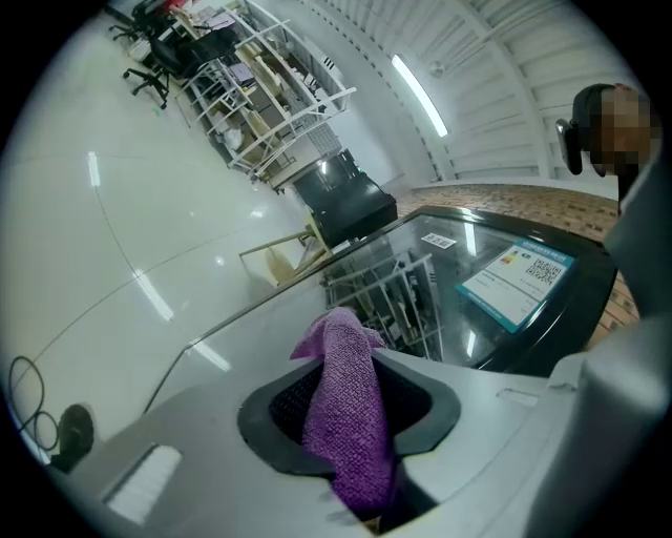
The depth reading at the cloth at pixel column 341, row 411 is 0.059m.
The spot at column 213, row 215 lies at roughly 1.109m from the camera.
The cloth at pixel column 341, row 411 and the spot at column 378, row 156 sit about 4.118m from each other.
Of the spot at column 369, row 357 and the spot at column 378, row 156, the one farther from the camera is the spot at column 378, row 156.
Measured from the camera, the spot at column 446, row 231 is 0.217m away.
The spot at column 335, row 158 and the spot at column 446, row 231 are 3.979m apart.
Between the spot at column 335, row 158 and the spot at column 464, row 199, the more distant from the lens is the spot at column 335, row 158.
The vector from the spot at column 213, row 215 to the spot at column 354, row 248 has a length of 1.417m.
